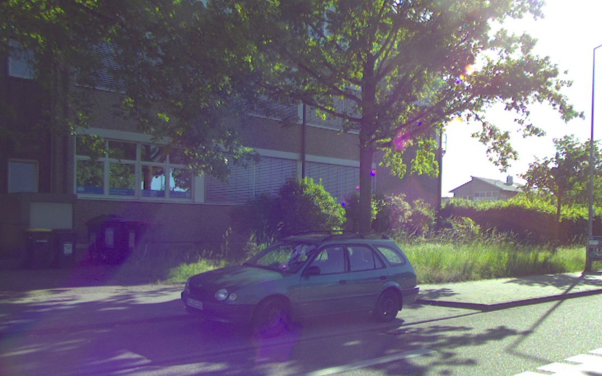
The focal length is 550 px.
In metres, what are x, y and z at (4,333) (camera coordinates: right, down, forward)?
(-3.88, 1.84, 7.08)

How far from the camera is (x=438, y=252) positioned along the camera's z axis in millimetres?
16960

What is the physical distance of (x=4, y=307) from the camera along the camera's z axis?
27.9ft

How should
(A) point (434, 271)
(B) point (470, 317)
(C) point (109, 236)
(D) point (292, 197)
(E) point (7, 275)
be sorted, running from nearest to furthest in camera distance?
(B) point (470, 317), (E) point (7, 275), (A) point (434, 271), (C) point (109, 236), (D) point (292, 197)

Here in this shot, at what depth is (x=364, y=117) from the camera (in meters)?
16.9

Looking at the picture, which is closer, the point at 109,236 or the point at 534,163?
the point at 109,236

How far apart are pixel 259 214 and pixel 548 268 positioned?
10512mm

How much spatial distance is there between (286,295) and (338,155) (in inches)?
763

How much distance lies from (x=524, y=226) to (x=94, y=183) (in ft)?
67.4

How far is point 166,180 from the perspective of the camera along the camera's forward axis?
841 inches

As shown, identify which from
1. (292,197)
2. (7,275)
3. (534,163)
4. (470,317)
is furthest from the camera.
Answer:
(534,163)

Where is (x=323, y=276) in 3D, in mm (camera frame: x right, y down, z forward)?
(344, 1292, 8211)

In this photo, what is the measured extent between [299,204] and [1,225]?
912 centimetres

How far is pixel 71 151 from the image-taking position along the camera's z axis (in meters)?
18.9

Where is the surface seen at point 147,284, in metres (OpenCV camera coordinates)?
(-3.32, 2.02, 11.77)

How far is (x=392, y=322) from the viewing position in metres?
9.01

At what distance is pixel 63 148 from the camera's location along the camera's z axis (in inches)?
740

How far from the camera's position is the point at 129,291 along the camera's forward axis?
1062 cm

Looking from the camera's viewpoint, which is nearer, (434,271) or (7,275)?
(7,275)

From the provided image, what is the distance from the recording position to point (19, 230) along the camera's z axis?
48.3ft

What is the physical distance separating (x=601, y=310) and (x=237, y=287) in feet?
24.4

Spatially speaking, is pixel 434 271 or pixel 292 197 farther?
pixel 292 197

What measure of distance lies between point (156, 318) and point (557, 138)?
836 inches
